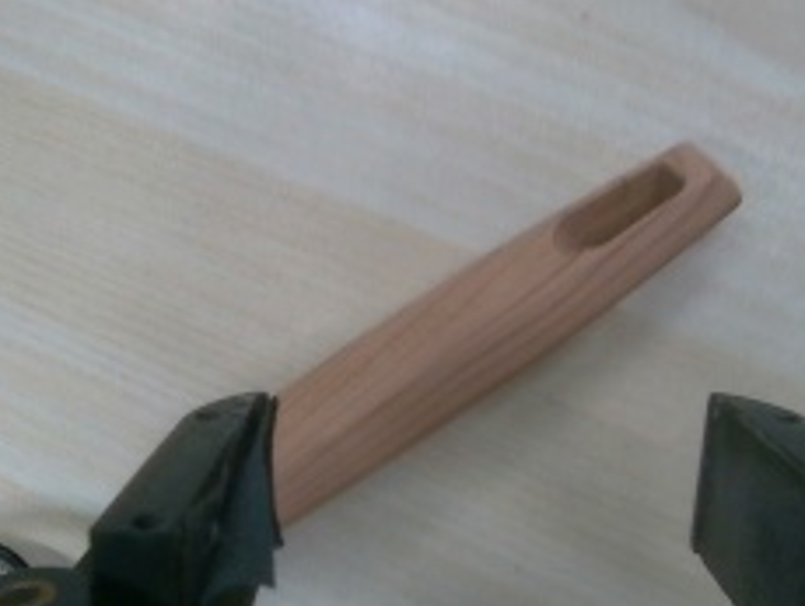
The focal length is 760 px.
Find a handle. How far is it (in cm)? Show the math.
Position in the image: (418, 366)
Edge pixels: (455, 273), (519, 369)
Span in the image = √((519 - 455)² + (369 - 273)²) = 115 px
Real span ≈ 2.1 cm
Distance from the camera = focal length · real span / span in the image = 760 · 2.1 / 115 = 13.9 cm
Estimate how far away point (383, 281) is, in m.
0.147
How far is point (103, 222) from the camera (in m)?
0.158
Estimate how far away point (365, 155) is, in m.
0.146
